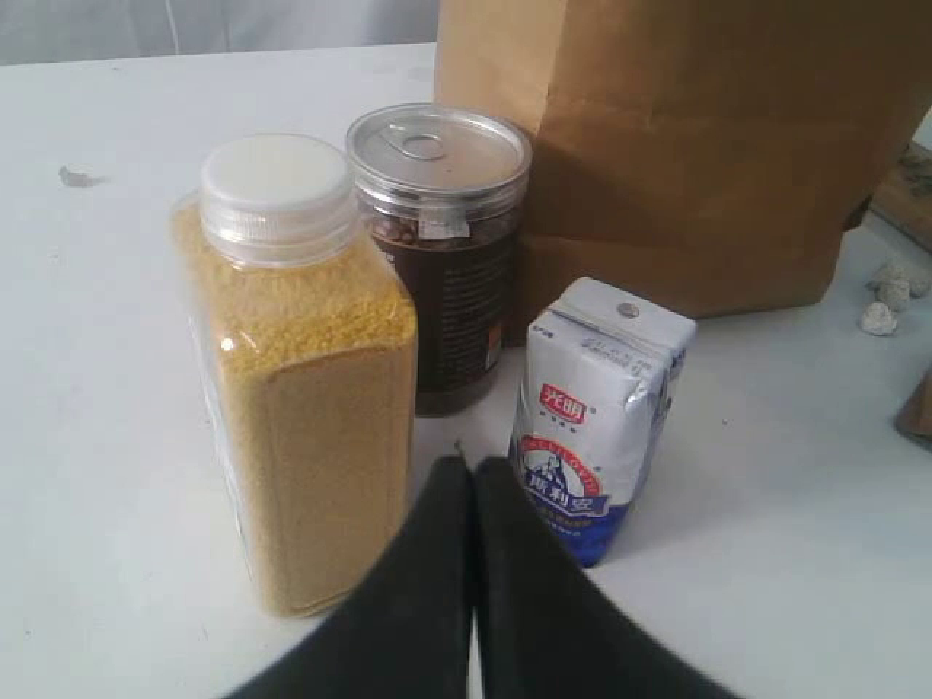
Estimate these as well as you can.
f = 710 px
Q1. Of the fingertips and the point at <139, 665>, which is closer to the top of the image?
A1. The fingertips are nearer the top of the image than the point at <139, 665>.

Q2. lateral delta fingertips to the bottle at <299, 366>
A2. Estimate: 4.2 cm left.

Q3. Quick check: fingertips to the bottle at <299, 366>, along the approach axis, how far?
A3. About 5.8 cm, forward only.

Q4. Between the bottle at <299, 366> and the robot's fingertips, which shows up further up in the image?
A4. In the image, the bottle at <299, 366> appears further up.

